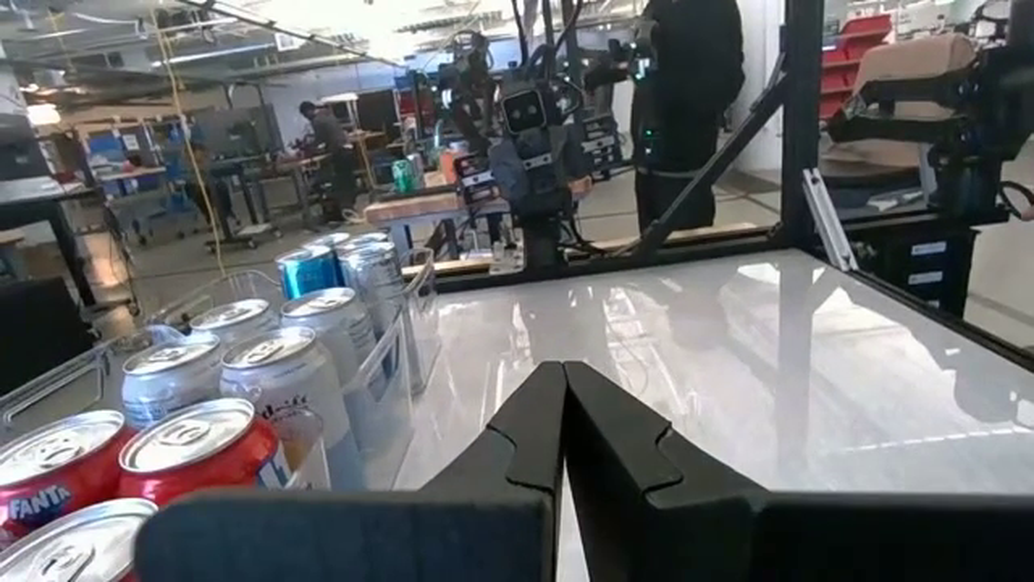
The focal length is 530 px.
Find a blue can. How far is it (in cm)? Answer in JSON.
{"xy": [311, 274], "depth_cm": 47.2}
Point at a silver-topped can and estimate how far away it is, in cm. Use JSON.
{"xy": [170, 380], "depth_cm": 30.2}
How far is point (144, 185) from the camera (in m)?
4.007
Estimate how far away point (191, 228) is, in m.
4.184
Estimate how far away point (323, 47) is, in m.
4.019
